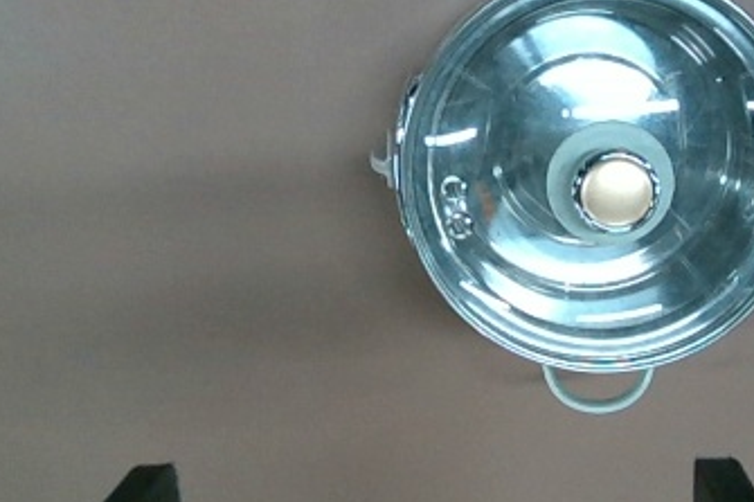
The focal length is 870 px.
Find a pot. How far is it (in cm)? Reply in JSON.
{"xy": [608, 181], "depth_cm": 46.1}
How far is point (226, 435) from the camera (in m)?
0.675
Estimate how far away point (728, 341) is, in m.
0.660
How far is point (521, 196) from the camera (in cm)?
59.6
